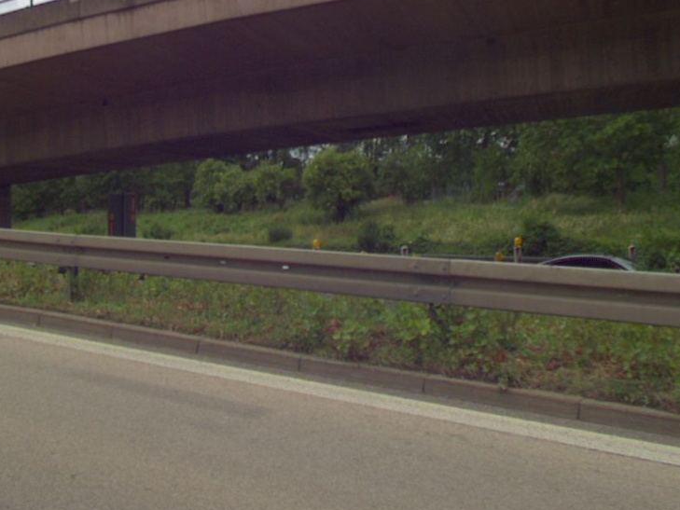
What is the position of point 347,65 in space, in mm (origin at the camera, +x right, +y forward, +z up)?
(156, 20879, 4128)

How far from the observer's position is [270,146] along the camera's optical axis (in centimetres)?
2444

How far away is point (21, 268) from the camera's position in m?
10.8

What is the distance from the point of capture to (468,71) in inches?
788

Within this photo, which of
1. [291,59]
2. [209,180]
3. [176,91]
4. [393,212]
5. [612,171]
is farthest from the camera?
[209,180]

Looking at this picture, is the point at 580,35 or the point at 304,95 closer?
the point at 580,35

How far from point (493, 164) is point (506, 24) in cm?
4356

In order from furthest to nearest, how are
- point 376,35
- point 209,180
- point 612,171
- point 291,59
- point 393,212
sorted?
point 209,180, point 393,212, point 612,171, point 291,59, point 376,35

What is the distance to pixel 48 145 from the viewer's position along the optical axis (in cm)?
2469

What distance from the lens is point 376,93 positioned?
2071 centimetres

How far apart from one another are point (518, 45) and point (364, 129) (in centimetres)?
420

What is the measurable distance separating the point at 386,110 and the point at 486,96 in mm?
2143

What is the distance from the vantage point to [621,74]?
19.3m

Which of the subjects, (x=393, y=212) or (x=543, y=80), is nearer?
(x=543, y=80)

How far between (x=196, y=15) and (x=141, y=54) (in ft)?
8.19

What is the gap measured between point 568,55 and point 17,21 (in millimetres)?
11755

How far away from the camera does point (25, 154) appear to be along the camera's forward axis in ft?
82.5

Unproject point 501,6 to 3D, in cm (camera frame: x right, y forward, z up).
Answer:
(304, 1791, 461)

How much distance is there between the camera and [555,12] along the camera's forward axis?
18.4 m

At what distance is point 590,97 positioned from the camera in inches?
788

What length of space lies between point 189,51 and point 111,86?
336 centimetres

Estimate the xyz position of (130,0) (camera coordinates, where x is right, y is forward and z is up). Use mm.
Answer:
(-4242, 18140, 5004)

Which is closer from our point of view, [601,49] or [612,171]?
[601,49]
